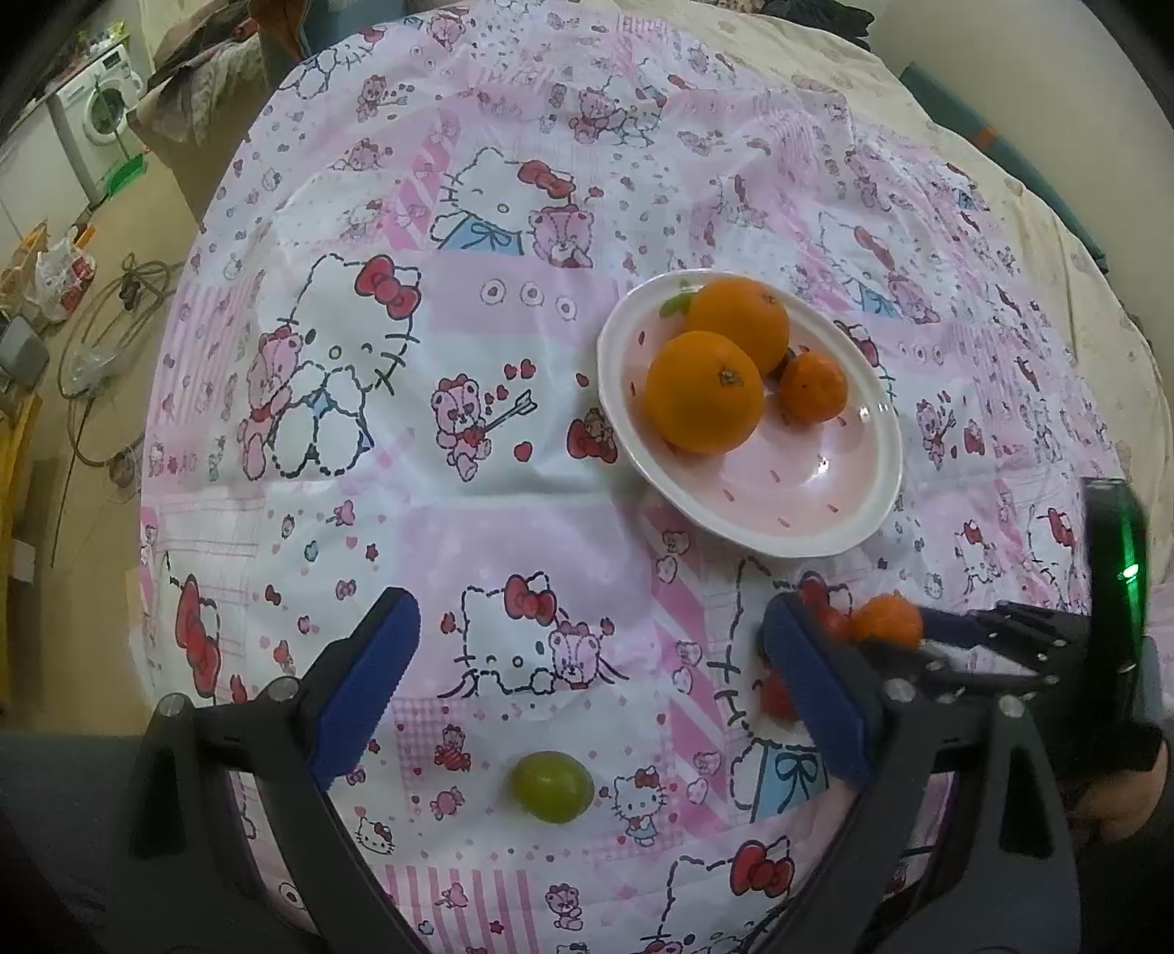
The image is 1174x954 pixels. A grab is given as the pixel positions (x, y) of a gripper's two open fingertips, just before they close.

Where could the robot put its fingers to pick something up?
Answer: [[494, 809], [605, 751]]

